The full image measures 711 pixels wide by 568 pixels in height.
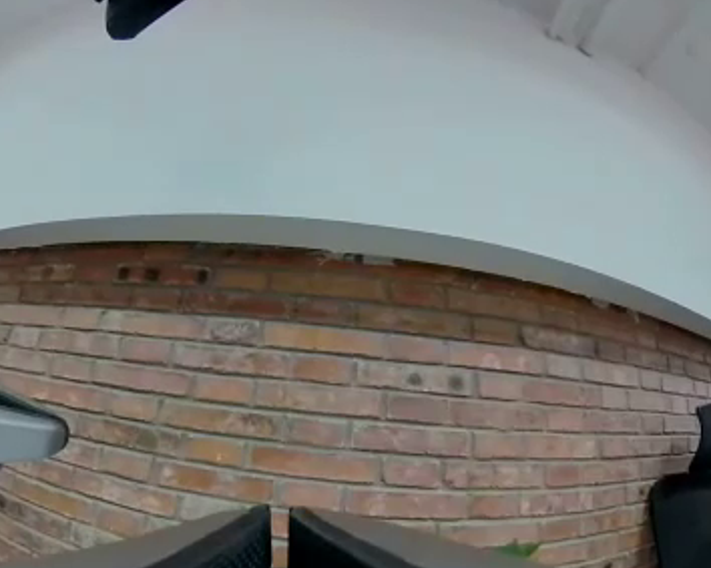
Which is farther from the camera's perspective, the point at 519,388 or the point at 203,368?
the point at 519,388

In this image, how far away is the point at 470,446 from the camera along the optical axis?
0.544 metres

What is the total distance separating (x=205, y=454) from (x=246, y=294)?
1.100 ft

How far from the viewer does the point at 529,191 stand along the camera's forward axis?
661 millimetres

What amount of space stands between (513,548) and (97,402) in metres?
0.794

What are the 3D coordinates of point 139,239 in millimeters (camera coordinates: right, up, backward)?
(-461, 119, -567)

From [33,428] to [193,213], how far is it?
47.5 centimetres

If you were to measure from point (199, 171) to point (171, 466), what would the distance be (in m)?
0.579

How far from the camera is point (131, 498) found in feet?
1.224

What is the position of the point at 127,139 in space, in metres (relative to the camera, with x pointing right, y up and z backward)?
(-0.477, 0.354, -0.548)

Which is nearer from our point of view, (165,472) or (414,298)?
(165,472)

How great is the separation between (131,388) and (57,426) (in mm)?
463

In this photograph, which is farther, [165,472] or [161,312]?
[161,312]

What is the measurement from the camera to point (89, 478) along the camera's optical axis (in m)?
0.367

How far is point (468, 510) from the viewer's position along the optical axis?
0.487 meters

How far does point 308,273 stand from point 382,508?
1.604 feet

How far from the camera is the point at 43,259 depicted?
0.564 m

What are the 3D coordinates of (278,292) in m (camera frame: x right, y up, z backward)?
(-0.158, -0.014, -0.617)

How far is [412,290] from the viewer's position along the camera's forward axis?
2.202ft

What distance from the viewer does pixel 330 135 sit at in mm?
627

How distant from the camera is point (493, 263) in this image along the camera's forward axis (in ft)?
2.087
